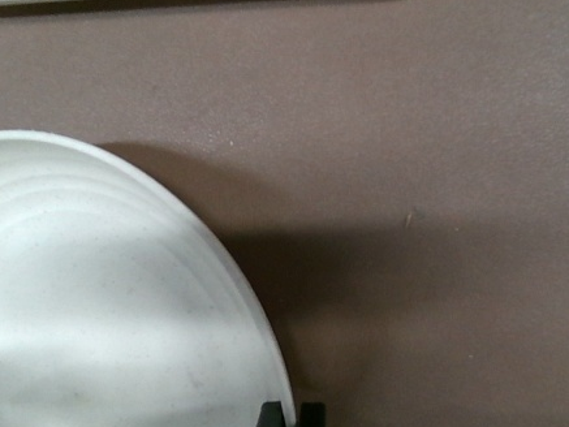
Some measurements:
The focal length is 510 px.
The estimated depth of point [517, 141] from the camera is 13.7 centimetres.
The picture puts point [475, 13] at a depth of 13.9 centimetres.
The distance from the camera to point [485, 139] comes out to 14.0 centimetres.
Along the camera's viewing axis, point [289, 63] is 16.0 centimetres out.
Along the camera's viewing axis, point [328, 419] is 16.2 centimetres out.
The Euclidean distance from point [485, 139] to point [289, 63] measures 6.4 centimetres.
From the lens, point [73, 8] is about 18.8 centimetres away.
